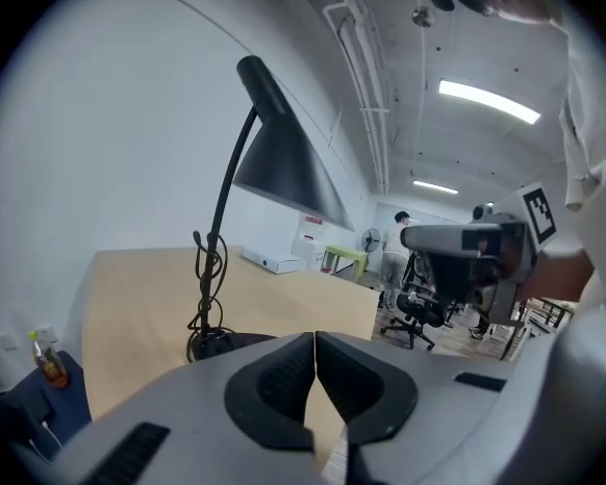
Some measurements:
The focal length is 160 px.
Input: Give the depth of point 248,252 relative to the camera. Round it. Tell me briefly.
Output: The estimated depth of point 248,252 from the camera is 0.85 meters.
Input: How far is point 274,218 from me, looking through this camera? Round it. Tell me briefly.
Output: The distance from the camera to point 274,218 is 1.43 meters.
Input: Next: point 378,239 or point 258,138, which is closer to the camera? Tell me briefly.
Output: Of point 258,138 and point 378,239, the one nearer the lens is point 258,138.
